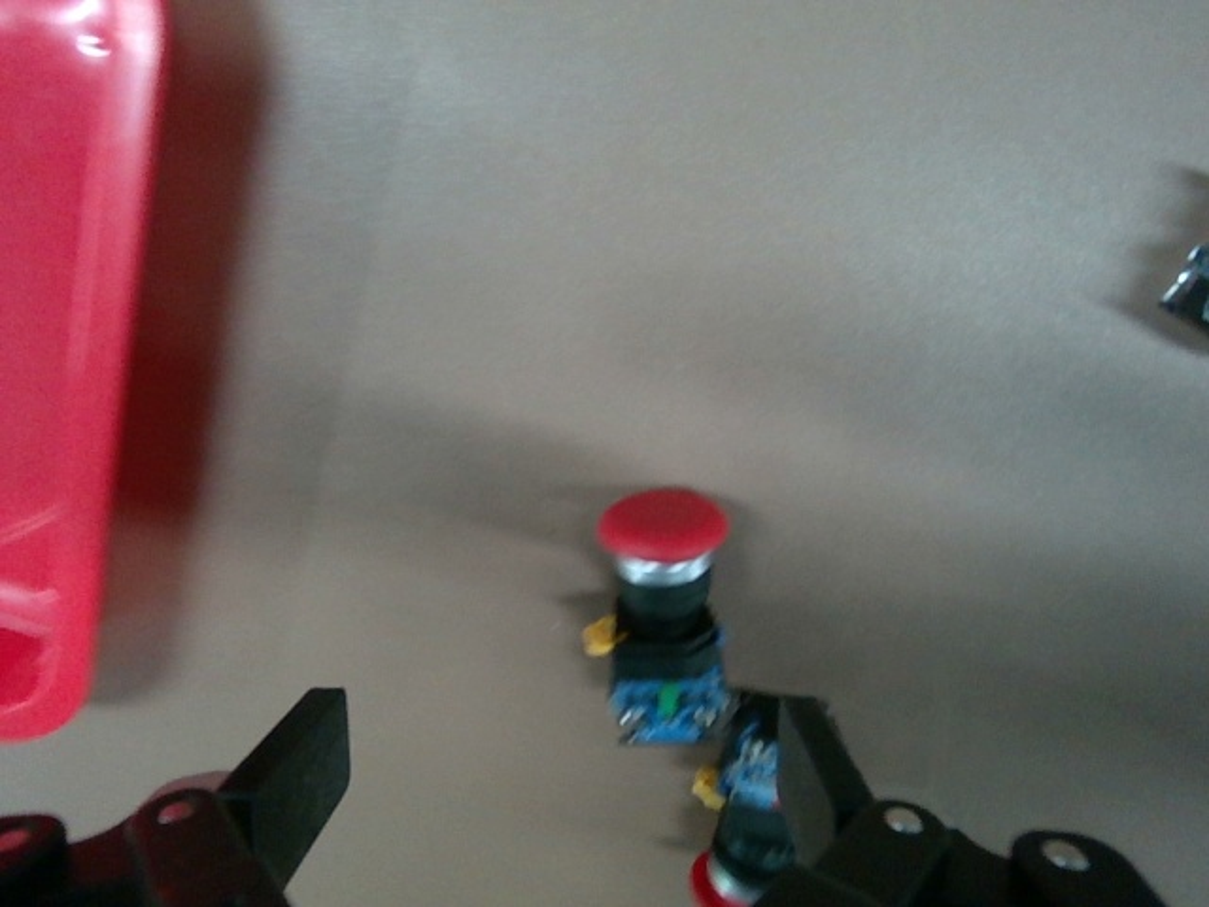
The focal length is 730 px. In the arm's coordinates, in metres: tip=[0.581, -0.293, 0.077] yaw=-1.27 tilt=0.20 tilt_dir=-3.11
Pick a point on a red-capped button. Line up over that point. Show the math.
Red-capped button: pixel (665, 524)
Where the gripper would land: (593, 575)
Gap right in the picture: about 0.024 m
Gap up in the picture: about 0.026 m
Picture right, in the arm's axes = (cos(yaw), sin(yaw)) = (cos(-1.27), sin(-1.27)) = (0.296, -0.955)
Picture up, in the arm's axes = (-sin(yaw), cos(yaw)) = (0.955, 0.296)
Move = gap right * picture right + gap up * picture up = 0.024 * (0.296, -0.955) + 0.026 * (0.955, 0.296) = (0.032, -0.015) m
New position = tip + move = (0.581, -0.293) + (0.032, -0.015) = (0.613, -0.308) m
Distance to move = sqrt(0.032^2 + (-0.015)^2) = 0.035 m
Lined up before the move (within 0.02 m)? 0.035 >= 0.02, so no
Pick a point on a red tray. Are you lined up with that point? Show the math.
Red tray: pixel (82, 61)
Where the gripper would land: (593, 575)
Gap right in the picture: about -0.137 m
Gap up in the picture: about 0.158 m
Picture right, in the arm's axes = (cos(yaw), sin(yaw)) = (cos(-1.27), sin(-1.27)) = (0.296, -0.955)
Picture up, in the arm's axes = (-sin(yaw), cos(yaw)) = (0.955, 0.296)
Move = gap right * picture right + gap up * picture up = -0.137 * (0.296, -0.955) + 0.158 * (0.955, 0.296) = (0.110, 0.178) m
New position = tip + move = (0.581, -0.293) + (0.110, 0.178) = (0.691, -0.115) m
Distance to move = sqrt(0.110^2 + 0.178^2) = 0.209 m
Lined up (within 0.02 m)? 0.209 >= 0.02, so no
